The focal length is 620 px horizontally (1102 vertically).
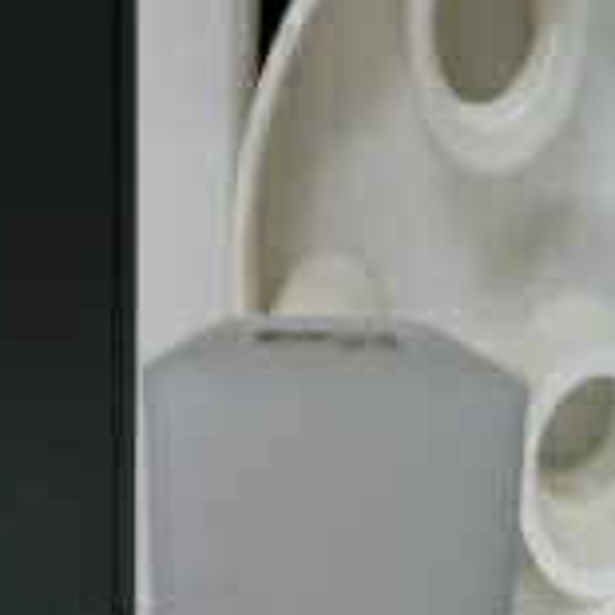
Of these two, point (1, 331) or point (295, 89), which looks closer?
point (295, 89)

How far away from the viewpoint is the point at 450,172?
0.490ft

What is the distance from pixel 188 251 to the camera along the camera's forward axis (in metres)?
0.14

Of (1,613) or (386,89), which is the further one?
(1,613)

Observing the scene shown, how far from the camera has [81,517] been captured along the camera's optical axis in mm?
187

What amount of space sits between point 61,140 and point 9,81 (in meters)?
0.02

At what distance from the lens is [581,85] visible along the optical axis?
0.14m

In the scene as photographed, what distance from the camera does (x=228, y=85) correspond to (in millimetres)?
133

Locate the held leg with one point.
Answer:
(335,533)

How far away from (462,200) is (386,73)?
2.5 centimetres

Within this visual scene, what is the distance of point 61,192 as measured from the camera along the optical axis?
16.9cm

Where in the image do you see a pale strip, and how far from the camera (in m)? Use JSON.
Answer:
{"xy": [200, 97], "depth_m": 0.132}

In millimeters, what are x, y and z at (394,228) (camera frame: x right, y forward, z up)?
(21, 153, 11)

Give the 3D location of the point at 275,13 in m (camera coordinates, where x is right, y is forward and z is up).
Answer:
(-0.008, 0.154, 0.040)

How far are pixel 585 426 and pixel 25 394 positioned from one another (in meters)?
0.15

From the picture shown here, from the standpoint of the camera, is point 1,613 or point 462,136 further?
point 1,613

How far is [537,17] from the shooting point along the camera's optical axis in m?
0.14

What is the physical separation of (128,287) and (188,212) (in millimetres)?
44

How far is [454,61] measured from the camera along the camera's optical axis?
0.15 m
